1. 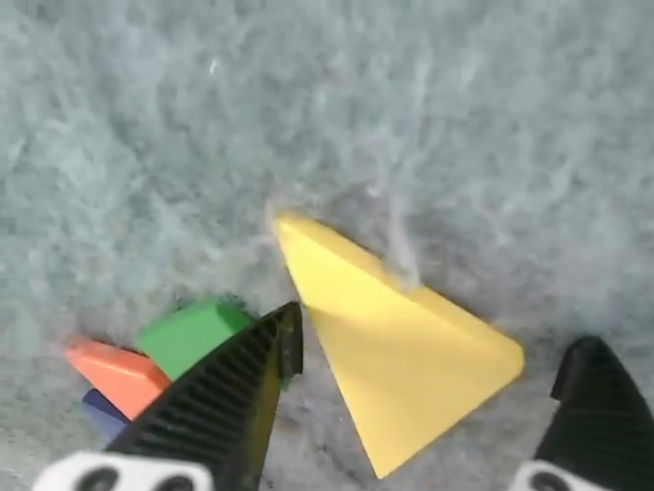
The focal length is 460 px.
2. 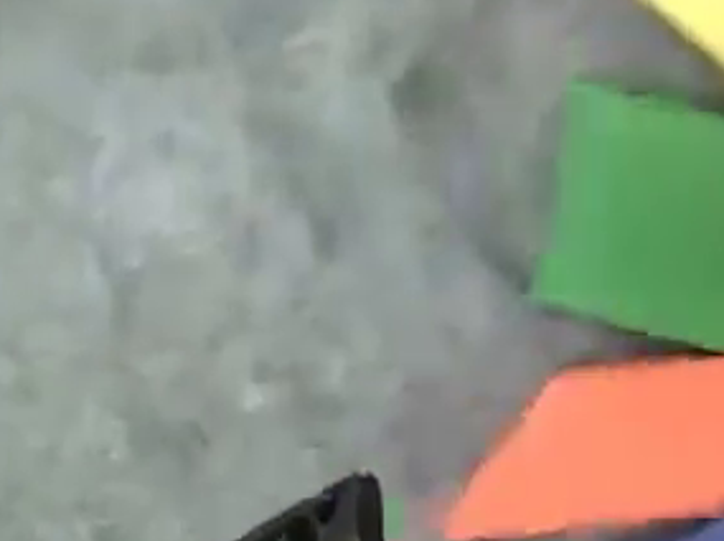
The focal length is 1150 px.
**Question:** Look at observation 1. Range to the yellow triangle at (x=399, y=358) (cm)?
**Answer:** 12.0 centimetres

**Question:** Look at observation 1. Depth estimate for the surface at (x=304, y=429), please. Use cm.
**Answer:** 16.5 centimetres

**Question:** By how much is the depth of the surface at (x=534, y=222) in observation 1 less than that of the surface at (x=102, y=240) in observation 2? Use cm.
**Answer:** 8.7 centimetres

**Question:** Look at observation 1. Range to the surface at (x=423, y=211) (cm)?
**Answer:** 11.0 centimetres

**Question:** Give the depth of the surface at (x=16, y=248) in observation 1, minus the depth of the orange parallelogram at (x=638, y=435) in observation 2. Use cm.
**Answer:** -3.6 centimetres

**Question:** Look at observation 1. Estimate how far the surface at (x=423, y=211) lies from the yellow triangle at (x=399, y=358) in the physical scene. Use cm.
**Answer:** 3.9 centimetres

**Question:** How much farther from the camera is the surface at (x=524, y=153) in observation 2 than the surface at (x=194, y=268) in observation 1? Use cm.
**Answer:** 4.8 centimetres

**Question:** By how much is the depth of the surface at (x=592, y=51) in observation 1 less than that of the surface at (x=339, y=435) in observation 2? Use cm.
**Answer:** 11.2 centimetres

